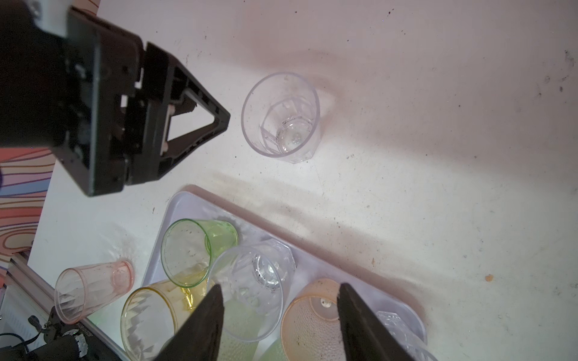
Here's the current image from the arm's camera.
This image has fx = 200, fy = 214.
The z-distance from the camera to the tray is 34.0 cm.
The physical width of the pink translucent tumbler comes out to 7.0 cm.
